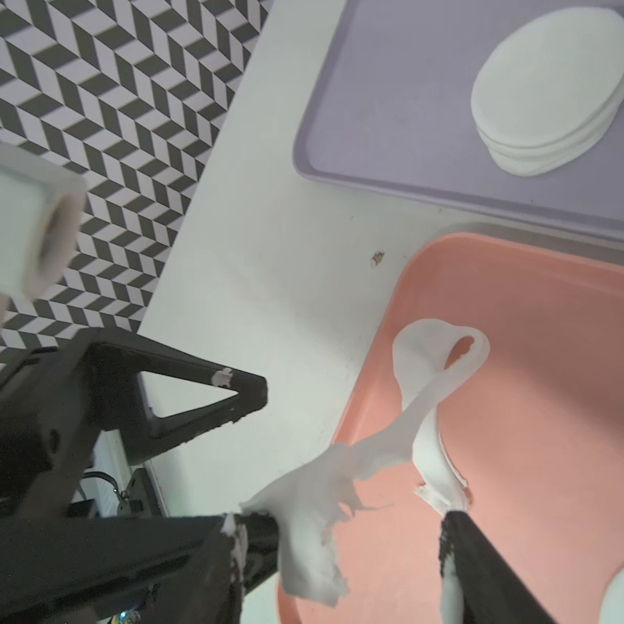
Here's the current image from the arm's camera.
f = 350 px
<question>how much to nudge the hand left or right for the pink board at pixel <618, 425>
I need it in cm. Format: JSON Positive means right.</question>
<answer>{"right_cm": 12}</answer>
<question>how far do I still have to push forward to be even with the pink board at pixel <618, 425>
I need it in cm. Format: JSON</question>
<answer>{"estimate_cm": 5}</answer>
